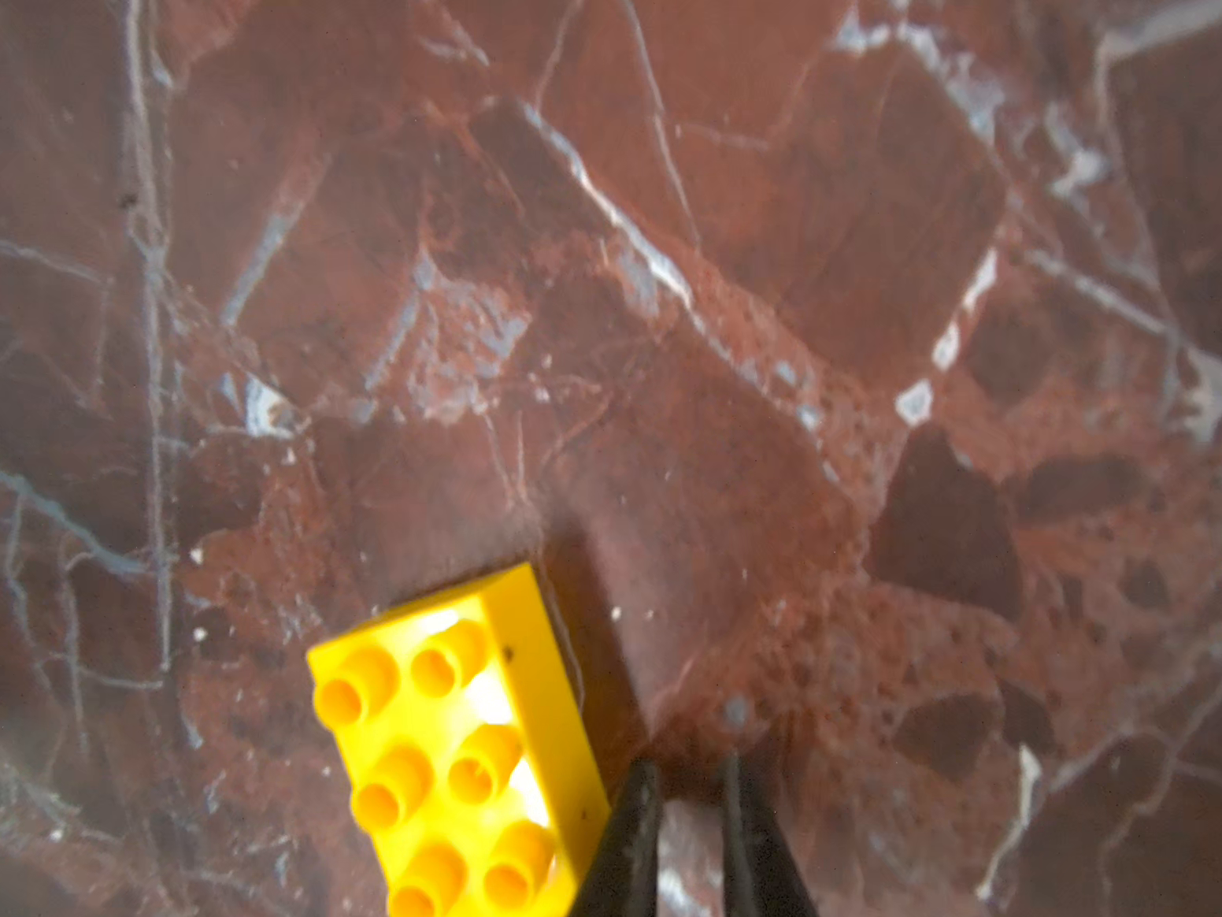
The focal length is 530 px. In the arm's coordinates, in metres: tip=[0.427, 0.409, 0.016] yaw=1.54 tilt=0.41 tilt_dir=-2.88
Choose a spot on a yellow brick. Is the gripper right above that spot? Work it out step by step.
Yellow brick: at (444, 697)
Going straight down, the gripper lands at: (692, 768)
Gap right in the picture: about -0.036 m
Gap up in the picture: about 0.019 m
Picture right, in the arm's axes = (cos(yaw), sin(yaw)) = (cos(1.54), sin(1.54)) = (0.031, 1.000)
Picture up, in the arm's axes = (-sin(yaw), cos(yaw)) = (-1.000, 0.031)
Move = gap right * picture right + gap up * picture up = -0.036 * (0.031, 1.000) + 0.019 * (-1.000, 0.031) = (-0.020, -0.035) m
Goal = tip + move = (0.427, 0.409) + (-0.020, -0.035) = (0.407, 0.374) m
Length of the move = sqrt((-0.020)^2 + (-0.035)^2) = 0.040 m
Lined up (within 0.02 m)? 0.040 >= 0.02, so no
